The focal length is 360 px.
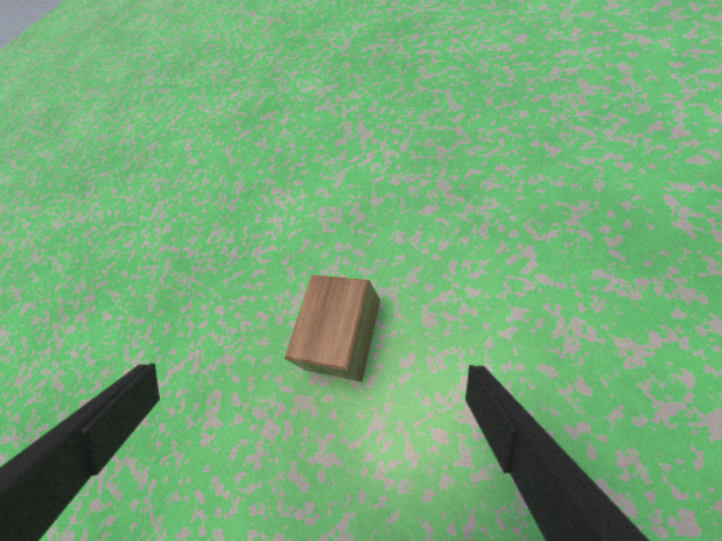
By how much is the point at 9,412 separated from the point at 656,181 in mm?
449

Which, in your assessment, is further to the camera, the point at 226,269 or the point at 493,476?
the point at 226,269

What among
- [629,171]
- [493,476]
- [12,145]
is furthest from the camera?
[12,145]

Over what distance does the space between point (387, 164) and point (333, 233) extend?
0.068m

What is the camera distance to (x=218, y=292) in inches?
9.95

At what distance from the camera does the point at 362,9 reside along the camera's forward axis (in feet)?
1.258

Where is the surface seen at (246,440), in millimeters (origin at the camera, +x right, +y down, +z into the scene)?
(-63, 94, 197)

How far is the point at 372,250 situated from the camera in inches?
9.19

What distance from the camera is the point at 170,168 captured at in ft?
1.123

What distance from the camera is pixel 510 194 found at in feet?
0.738

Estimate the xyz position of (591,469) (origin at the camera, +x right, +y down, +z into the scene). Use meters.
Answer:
(0.097, 0.083, 0.152)

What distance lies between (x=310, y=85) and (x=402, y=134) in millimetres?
128

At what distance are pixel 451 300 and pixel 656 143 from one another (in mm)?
155

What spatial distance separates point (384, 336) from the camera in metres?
0.204

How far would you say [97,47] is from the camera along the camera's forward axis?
0.560 metres

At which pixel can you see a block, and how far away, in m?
(335, 327), 0.182 m

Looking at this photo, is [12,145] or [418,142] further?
[12,145]

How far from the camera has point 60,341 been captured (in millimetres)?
273
